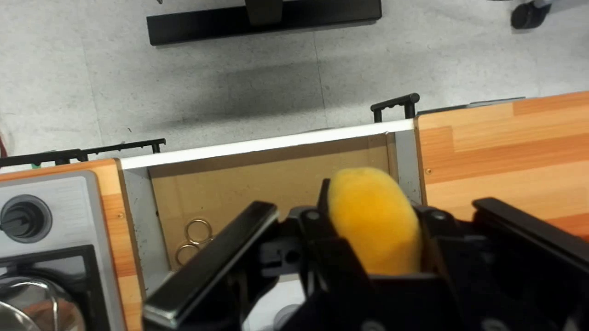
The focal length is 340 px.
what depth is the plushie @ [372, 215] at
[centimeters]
Approximately 12.9cm.

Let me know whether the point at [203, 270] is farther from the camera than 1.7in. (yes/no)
yes

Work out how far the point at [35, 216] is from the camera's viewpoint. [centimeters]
Somewhere near 33.4cm.

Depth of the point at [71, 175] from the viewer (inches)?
13.3in.

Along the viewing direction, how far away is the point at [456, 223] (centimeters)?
Somewhere near 12.0cm.

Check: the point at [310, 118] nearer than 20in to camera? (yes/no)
no

